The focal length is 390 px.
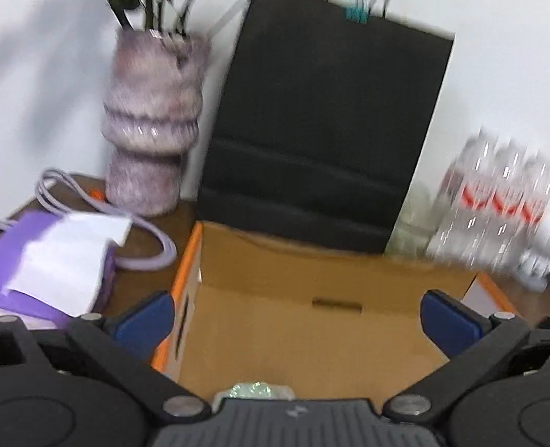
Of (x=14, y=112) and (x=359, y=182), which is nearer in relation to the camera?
(x=359, y=182)

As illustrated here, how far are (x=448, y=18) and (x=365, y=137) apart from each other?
25.0cm

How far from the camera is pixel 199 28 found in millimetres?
500

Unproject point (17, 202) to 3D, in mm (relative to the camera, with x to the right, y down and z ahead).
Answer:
(-501, -31, 631)

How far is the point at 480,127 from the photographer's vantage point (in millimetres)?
547

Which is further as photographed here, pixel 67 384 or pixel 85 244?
pixel 85 244

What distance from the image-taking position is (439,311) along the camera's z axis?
0.117 metres

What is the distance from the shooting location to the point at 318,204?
0.488 meters

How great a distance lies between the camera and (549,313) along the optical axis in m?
0.513

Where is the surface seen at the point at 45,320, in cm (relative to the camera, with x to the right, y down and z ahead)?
(-15.3, 6.7, 22.0)

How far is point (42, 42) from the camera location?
0.510 m

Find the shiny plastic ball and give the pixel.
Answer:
(254, 390)

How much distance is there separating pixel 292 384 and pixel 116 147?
370 millimetres

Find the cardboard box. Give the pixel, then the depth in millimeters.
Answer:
[301,332], 378 millimeters

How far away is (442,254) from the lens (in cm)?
60.3

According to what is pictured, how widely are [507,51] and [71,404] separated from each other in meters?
0.665

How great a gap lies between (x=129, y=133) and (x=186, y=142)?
2.97 inches

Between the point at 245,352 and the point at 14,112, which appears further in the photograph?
the point at 14,112

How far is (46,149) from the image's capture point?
586 mm
